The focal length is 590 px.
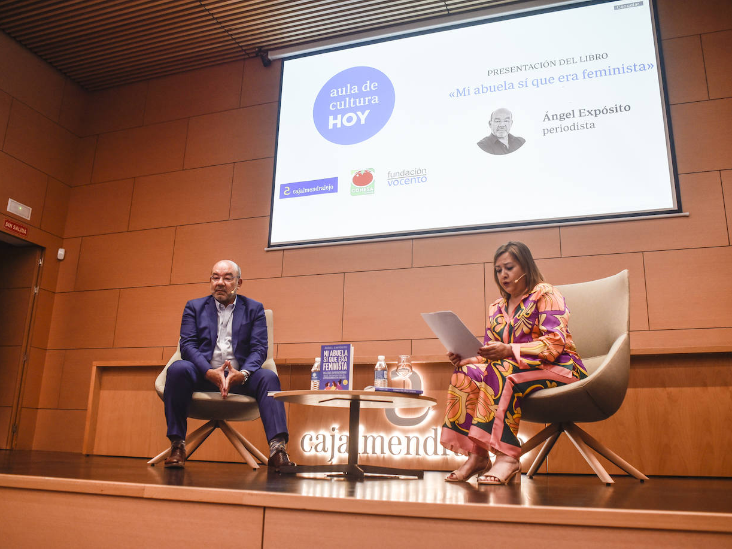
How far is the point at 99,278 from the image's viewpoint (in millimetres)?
5200

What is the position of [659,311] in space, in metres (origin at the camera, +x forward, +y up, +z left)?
(3.68, -0.23, -1.84)

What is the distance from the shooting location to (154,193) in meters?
5.24

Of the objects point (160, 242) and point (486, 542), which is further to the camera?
point (160, 242)

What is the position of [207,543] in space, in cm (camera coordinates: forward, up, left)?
(154, -70, 42)

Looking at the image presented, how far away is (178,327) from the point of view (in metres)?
4.74

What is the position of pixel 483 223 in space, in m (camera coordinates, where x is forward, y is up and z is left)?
(4.11, 0.36, -0.83)

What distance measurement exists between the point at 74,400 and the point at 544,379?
13.7 ft

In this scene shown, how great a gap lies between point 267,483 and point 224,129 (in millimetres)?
3872

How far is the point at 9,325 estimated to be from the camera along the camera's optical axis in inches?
202

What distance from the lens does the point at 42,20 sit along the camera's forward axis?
4993mm

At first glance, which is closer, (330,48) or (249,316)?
(249,316)

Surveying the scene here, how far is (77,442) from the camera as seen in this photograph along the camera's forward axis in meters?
4.84

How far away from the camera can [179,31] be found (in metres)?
5.07

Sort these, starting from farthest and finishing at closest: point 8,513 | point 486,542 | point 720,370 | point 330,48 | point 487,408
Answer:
point 330,48
point 720,370
point 487,408
point 8,513
point 486,542

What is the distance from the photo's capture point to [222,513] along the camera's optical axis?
155 cm

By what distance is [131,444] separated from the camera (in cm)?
384

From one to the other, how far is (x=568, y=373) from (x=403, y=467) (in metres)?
1.29

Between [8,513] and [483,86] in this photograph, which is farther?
[483,86]

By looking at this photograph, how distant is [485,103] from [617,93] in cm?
90

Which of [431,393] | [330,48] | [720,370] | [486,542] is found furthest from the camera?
[330,48]

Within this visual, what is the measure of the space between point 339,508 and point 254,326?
1.87m

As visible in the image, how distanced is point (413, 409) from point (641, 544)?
82.7 inches
